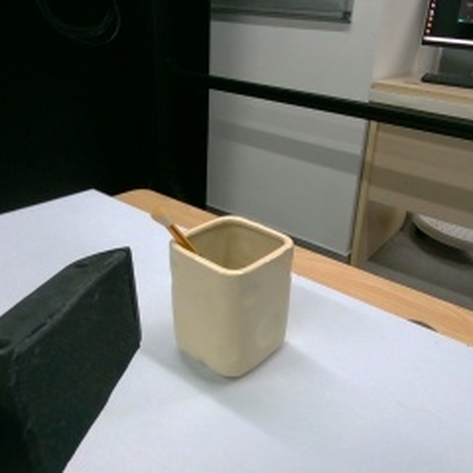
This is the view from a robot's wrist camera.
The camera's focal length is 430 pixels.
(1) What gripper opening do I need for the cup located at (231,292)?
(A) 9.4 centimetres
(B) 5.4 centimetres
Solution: (A) 9.4 centimetres
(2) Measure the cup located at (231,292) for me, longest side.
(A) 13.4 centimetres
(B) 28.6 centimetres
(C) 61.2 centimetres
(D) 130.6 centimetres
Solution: (A) 13.4 centimetres
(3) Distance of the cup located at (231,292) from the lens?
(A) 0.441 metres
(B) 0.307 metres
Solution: (B) 0.307 metres
